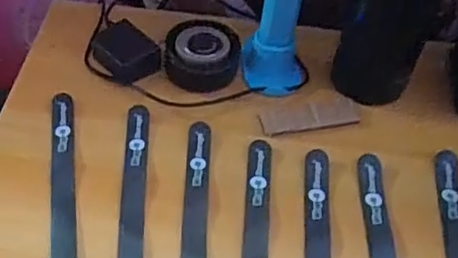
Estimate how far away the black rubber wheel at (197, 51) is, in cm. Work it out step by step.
Opposite edges: (164, 56), (239, 56)
True size ≈ 7.3 cm
Size in pixels = 239 - 164 = 75 px
Focal length ≈ 580 px
Distance = focal length × true size / size in pixels = 580 × 7.3 / 75 = 56.5 cm
